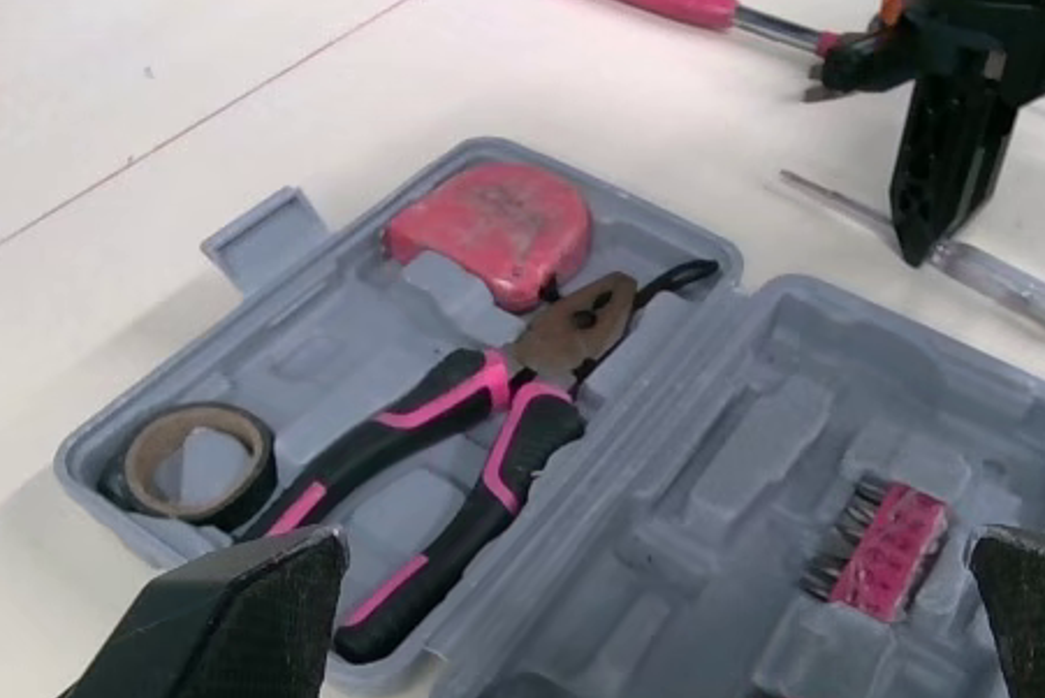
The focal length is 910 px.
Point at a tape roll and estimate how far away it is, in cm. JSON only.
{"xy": [163, 434], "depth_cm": 26.3}
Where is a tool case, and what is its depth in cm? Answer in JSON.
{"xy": [601, 643], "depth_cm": 23.5}
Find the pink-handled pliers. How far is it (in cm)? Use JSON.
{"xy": [527, 376], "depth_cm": 28.1}
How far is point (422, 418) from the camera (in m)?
0.26
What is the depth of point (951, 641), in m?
0.24
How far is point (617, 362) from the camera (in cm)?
28.3
